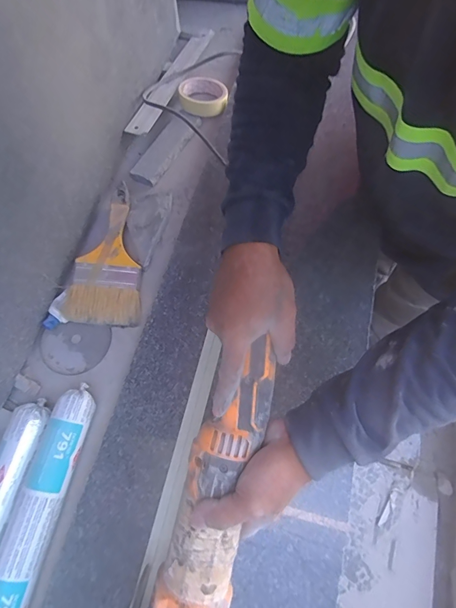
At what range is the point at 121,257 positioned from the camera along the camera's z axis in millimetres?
539

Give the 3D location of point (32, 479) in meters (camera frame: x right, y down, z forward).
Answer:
(-0.229, 0.205, 0.415)

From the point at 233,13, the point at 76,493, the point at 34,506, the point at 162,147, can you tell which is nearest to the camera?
the point at 34,506

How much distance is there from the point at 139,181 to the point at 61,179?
0.169 meters

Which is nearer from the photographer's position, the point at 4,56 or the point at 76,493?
the point at 4,56

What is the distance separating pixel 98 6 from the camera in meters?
0.473

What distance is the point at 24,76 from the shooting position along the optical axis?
0.381 meters

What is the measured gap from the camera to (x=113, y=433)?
1.481 feet

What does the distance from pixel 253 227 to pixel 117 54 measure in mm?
425

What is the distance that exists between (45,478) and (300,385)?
328 mm

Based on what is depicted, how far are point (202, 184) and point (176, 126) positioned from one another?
6.03 inches

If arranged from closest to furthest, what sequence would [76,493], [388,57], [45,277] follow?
1. [388,57]
2. [76,493]
3. [45,277]

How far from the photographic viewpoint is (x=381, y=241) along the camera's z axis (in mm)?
550

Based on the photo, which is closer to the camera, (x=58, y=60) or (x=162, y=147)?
(x=58, y=60)

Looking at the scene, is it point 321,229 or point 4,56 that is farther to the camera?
point 321,229

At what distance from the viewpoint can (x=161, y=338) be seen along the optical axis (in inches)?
19.50

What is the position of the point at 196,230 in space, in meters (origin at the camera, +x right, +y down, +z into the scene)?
(-0.049, -0.116, 0.558)

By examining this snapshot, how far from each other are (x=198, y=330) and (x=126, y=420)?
0.149 meters

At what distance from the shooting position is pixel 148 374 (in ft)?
1.565

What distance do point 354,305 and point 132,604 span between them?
0.447 meters

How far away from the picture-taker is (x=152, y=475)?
0.433 metres

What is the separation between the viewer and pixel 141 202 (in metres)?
0.582

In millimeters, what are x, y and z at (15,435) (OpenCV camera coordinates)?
(-259, 160, 434)
